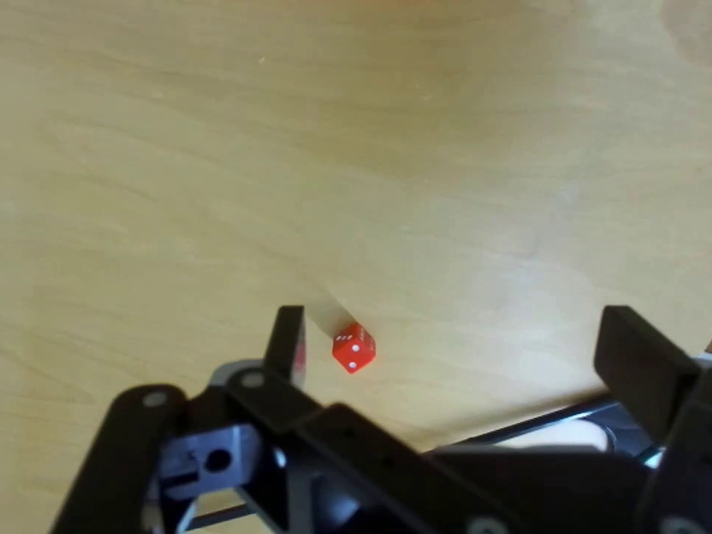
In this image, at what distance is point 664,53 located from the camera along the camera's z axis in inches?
8.39

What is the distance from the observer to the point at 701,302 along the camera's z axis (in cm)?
25.9

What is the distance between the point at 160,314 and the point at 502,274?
0.166 m

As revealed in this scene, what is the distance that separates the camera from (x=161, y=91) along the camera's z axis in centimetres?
22.2

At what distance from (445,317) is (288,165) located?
104 mm

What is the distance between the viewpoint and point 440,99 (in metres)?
0.222

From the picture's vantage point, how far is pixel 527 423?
288 mm

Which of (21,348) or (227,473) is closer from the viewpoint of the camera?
(227,473)

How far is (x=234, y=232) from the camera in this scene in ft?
0.812

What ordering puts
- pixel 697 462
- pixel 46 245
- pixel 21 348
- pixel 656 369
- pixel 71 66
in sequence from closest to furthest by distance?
1. pixel 697 462
2. pixel 656 369
3. pixel 71 66
4. pixel 46 245
5. pixel 21 348

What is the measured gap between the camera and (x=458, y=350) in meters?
0.272

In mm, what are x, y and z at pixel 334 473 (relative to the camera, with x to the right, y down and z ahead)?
(-3, 32, 85)

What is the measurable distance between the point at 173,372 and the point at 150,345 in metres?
0.019

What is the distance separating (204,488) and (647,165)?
214mm

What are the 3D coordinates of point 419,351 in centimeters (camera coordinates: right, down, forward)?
(3.2, 4.2, 27.3)

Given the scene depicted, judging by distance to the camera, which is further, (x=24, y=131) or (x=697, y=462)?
(x=24, y=131)

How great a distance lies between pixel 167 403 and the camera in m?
0.105

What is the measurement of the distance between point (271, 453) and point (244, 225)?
0.156 meters

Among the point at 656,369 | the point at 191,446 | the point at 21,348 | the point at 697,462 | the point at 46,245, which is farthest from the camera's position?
the point at 21,348

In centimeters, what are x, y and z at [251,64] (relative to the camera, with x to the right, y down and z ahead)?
(-4.2, -8.1, 21.7)

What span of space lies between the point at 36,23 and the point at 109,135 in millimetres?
48

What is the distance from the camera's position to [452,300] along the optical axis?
0.260 metres

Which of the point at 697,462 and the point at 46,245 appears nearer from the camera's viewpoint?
the point at 697,462
